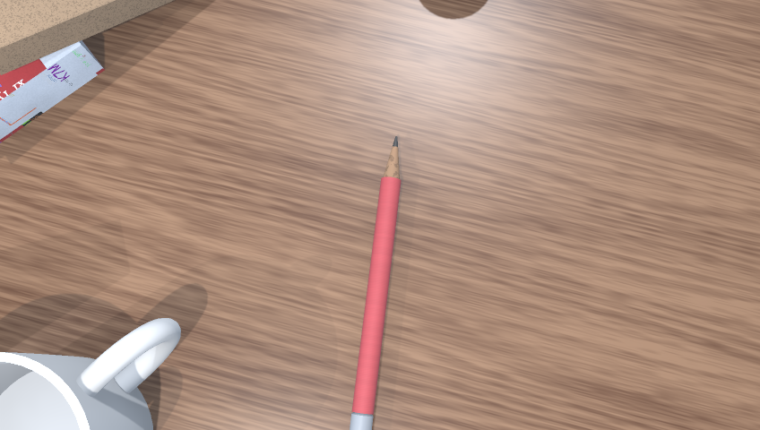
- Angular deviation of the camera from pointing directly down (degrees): 13 degrees
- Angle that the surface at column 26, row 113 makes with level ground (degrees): 90 degrees
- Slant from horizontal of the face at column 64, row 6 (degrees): 18 degrees
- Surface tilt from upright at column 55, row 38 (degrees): 0 degrees
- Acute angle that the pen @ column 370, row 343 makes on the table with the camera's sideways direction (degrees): 83 degrees
